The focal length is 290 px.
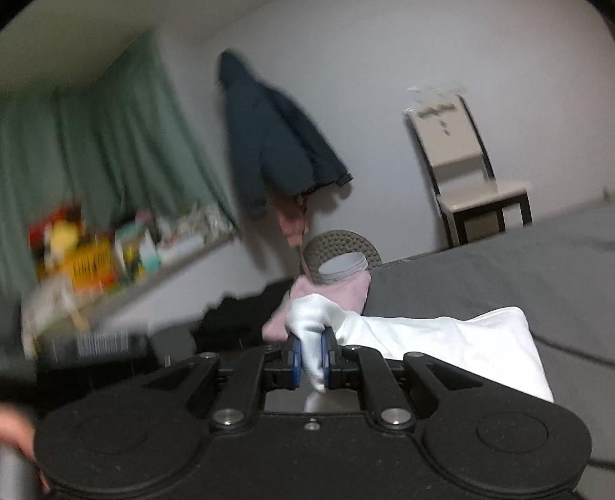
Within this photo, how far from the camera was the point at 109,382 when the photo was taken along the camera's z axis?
5.46 inches

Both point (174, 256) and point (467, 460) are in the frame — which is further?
point (174, 256)

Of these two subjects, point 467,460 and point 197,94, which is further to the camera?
point 197,94

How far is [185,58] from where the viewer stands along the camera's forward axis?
1257mm

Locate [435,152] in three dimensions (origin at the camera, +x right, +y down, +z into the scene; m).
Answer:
(0.631, -0.603, 1.306)

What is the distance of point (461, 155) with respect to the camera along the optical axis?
1267mm

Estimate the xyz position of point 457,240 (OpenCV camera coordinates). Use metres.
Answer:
(0.796, -0.152, 1.440)

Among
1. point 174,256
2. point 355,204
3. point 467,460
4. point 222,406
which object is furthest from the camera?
point 355,204

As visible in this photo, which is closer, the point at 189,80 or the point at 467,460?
the point at 467,460

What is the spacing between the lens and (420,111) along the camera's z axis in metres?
1.282

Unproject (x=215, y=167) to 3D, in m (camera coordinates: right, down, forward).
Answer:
(-0.498, -0.507, 1.318)

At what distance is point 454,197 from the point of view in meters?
1.248

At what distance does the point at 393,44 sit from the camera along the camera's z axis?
3.954ft

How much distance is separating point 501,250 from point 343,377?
0.490 metres

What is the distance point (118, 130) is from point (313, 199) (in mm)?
1293

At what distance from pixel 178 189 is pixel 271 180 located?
0.509 m

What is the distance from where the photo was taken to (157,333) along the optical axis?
762 mm

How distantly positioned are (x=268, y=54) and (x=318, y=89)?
40.2 cm

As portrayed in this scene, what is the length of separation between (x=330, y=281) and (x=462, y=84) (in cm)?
132.9

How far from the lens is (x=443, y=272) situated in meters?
0.469

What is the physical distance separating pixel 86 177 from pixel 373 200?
1.651 metres

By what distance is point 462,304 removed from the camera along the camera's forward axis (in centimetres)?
35.8

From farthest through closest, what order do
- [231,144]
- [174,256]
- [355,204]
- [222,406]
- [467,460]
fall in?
1. [355,204]
2. [231,144]
3. [174,256]
4. [222,406]
5. [467,460]
